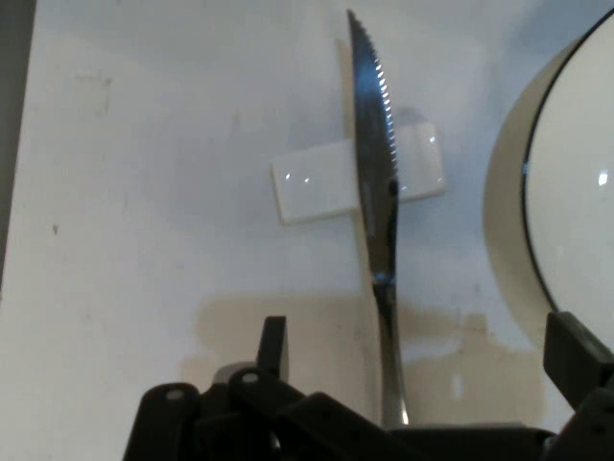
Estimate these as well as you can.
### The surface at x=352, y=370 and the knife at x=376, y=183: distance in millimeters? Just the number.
87

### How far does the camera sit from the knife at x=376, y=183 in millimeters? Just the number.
252

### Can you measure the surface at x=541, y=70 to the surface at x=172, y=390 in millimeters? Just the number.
216

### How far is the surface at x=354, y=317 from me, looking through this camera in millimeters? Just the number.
268

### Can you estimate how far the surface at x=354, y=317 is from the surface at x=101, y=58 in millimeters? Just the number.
180

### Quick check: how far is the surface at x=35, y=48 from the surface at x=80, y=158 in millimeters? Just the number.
63

